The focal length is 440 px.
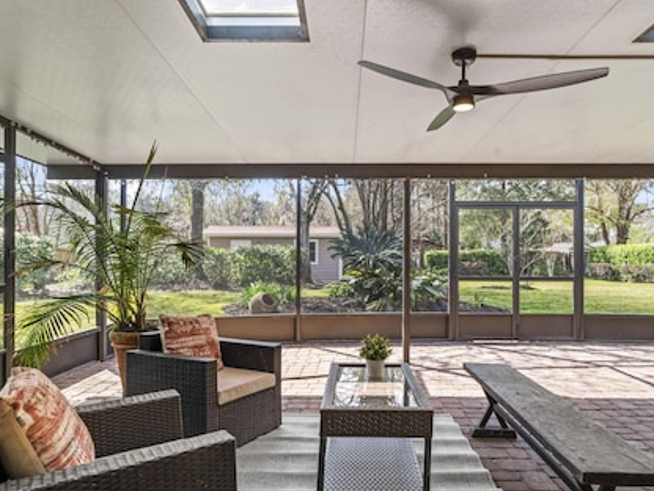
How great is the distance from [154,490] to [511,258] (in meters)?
6.54

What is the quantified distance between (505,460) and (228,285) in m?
5.29

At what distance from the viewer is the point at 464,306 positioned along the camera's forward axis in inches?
272

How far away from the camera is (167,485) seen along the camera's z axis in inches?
52.3

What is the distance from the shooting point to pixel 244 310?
6925 millimetres

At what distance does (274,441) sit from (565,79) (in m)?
2.81

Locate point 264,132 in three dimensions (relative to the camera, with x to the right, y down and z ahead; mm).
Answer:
(-584, -1060, 4342)

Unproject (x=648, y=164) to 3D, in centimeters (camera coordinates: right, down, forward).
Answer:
(388, -96, 527)

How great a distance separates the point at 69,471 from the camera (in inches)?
50.0

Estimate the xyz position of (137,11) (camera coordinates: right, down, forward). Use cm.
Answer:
(-94, -115, 233)

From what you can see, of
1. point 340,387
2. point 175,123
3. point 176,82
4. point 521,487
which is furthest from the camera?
point 175,123

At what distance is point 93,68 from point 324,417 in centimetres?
265

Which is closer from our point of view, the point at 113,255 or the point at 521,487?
the point at 521,487

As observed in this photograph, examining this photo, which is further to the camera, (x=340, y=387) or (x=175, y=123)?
(x=175, y=123)

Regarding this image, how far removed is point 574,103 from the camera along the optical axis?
11.3 feet

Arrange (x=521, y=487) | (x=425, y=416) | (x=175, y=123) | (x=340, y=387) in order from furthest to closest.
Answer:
(x=175, y=123), (x=340, y=387), (x=521, y=487), (x=425, y=416)

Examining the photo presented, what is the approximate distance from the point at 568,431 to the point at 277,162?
4424mm

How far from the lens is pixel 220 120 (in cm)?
399

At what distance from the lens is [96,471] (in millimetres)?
1267

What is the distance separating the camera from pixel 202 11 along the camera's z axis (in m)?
2.45

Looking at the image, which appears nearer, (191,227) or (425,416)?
(425,416)

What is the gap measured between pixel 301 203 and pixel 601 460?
5.40 metres

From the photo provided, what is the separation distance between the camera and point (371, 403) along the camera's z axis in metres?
2.41
